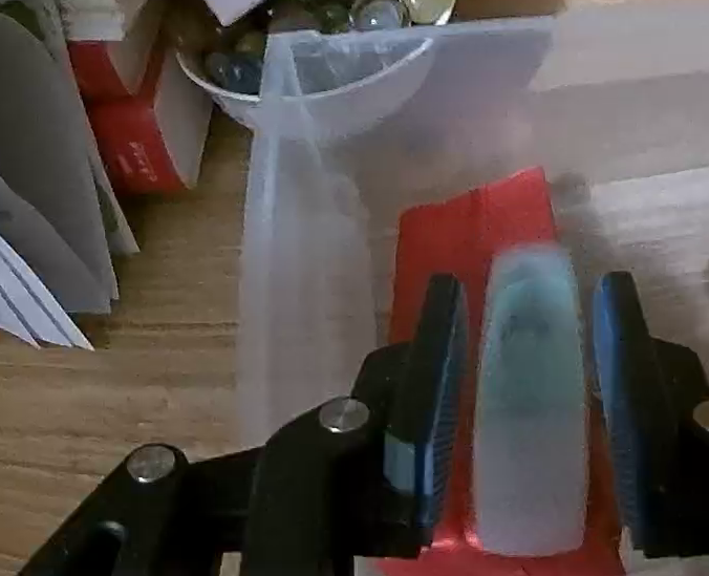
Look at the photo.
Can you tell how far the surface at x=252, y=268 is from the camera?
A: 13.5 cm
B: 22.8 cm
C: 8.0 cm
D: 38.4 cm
A
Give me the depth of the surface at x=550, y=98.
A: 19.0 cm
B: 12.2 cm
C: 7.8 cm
A
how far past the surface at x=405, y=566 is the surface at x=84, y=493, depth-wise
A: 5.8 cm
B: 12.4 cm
A
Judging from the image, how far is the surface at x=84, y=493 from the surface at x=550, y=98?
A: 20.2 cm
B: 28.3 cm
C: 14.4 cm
A
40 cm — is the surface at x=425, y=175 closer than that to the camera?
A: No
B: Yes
B
